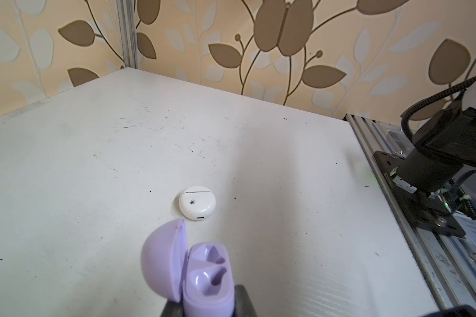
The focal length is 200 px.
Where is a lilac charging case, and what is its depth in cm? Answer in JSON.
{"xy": [192, 278], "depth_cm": 8.0}
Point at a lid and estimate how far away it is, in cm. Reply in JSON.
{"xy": [164, 250], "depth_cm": 8.5}
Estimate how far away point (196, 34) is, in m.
0.625
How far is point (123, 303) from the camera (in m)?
0.187
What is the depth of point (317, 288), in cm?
22.0
